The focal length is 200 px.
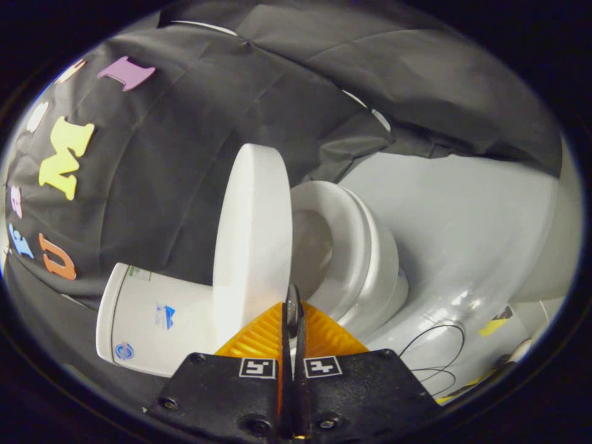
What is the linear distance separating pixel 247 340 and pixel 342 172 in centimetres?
106.6

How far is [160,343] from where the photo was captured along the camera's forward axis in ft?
0.903

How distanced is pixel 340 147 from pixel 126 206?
1126mm

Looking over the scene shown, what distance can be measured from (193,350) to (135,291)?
228 mm

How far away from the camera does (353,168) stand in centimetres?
95.6

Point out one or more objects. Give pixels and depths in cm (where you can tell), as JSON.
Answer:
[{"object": "bowl", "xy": [382, 278]}, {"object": "white tank", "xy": [153, 326], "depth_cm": 30.5}, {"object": "toilet lid", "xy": [251, 237]}, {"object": "pale glossy floor", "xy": [464, 229]}, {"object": "thin dark cable", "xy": [463, 338]}, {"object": "toilet seat", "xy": [344, 246]}]

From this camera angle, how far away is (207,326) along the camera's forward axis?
40.7cm

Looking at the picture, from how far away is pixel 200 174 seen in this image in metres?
0.793

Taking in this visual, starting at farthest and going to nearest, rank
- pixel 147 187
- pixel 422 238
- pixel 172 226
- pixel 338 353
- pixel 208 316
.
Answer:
1. pixel 172 226
2. pixel 147 187
3. pixel 422 238
4. pixel 208 316
5. pixel 338 353

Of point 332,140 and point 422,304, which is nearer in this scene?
point 422,304

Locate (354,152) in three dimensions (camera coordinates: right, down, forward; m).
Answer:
(0.316, -0.433, 0.979)

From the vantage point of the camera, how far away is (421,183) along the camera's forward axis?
2.043 ft

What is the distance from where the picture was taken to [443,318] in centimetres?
36.3

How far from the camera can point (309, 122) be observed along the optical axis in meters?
0.862

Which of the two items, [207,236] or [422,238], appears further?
[207,236]

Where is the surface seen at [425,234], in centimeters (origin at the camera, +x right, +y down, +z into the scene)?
(42.0, 4.3, 54.4)

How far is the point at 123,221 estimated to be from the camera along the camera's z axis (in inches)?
25.98

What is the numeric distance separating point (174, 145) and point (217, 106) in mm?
260
